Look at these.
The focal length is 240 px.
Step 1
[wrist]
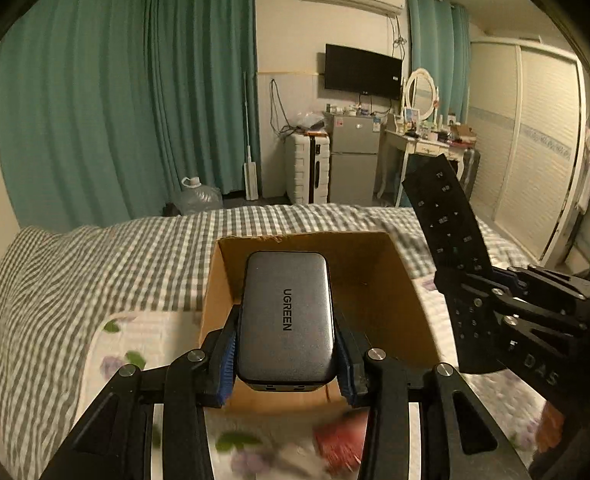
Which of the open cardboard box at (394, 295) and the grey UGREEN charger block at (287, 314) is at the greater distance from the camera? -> open cardboard box
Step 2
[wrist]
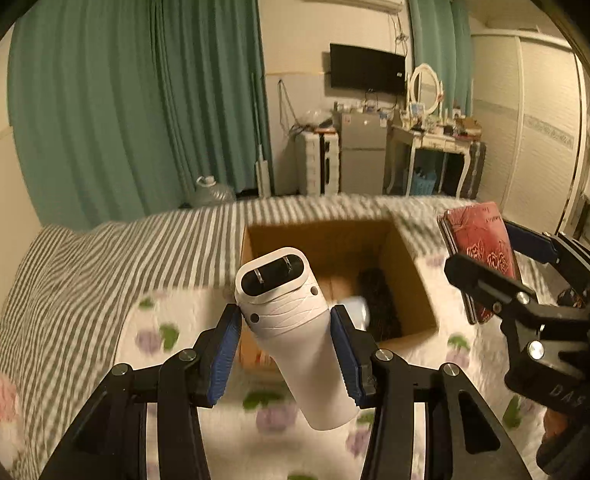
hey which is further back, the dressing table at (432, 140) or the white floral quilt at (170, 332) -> dressing table
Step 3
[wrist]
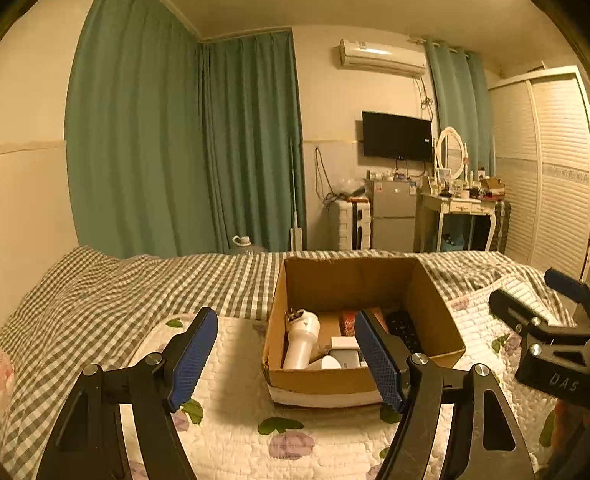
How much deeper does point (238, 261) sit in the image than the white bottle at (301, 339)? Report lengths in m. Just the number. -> 0.27
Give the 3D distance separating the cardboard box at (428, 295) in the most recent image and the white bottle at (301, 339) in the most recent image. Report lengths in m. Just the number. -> 0.19
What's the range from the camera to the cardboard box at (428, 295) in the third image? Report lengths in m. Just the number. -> 0.29
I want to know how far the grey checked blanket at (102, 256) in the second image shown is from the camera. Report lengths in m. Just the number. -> 0.42
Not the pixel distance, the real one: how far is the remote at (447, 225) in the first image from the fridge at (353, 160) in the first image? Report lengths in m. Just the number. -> 1.77
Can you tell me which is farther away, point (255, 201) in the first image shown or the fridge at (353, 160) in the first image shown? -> point (255, 201) in the first image shown
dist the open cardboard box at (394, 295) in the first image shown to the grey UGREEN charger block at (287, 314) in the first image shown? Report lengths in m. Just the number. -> 0.23
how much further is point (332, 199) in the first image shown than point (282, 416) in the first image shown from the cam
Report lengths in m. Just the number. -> 1.68
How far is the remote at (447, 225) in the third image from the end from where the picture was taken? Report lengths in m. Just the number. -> 0.12
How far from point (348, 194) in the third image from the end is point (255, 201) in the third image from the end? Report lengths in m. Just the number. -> 0.86
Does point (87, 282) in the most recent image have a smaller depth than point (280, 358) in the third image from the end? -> no
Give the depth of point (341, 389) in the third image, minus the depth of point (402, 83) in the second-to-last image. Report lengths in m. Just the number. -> -1.48
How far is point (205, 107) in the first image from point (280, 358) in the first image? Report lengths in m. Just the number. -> 2.17
